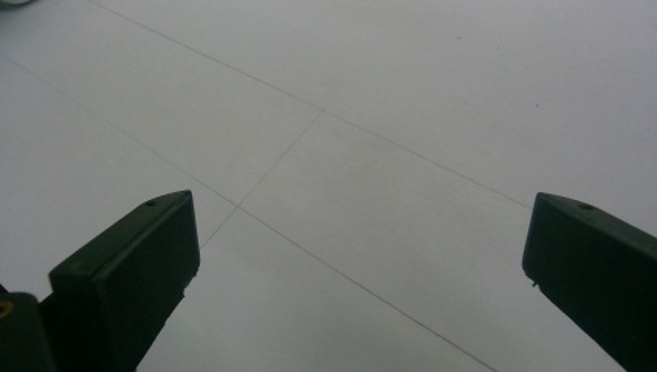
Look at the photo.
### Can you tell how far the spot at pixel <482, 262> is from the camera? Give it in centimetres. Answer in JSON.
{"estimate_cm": 18.4}

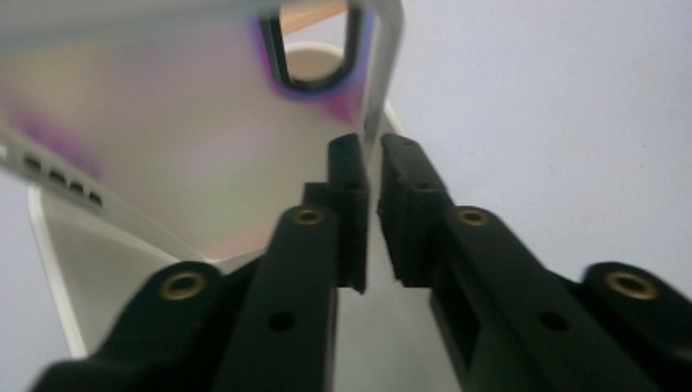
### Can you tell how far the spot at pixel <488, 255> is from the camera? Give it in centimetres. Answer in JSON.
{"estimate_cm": 6.8}

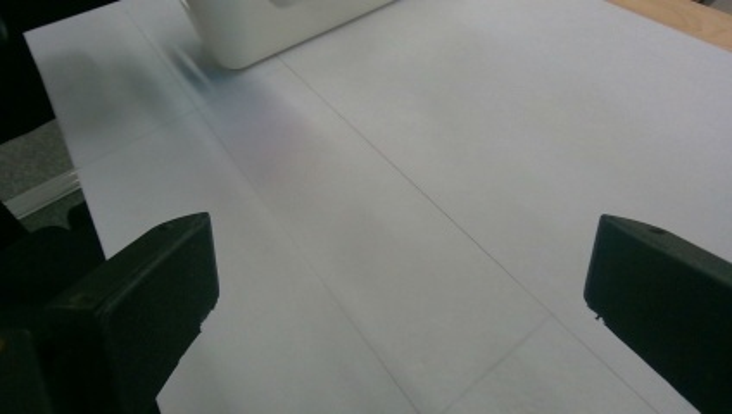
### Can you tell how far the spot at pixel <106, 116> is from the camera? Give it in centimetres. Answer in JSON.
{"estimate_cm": 33.9}

